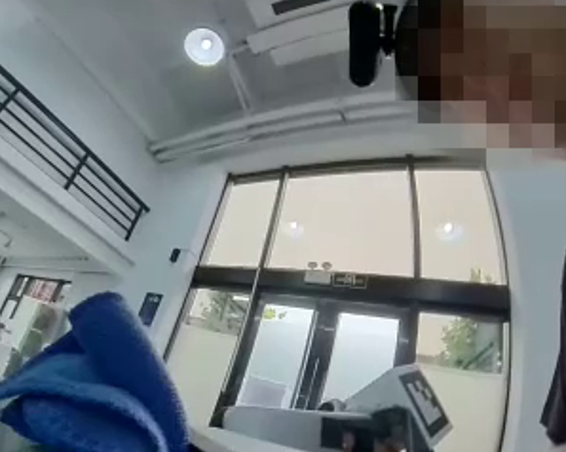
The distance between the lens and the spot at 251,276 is 353 cm.
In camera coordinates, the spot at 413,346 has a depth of 264 cm.
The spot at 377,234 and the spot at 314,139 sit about 164 cm from each other.
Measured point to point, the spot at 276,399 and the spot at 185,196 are 331 cm apart.
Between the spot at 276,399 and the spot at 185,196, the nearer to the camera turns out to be the spot at 276,399.
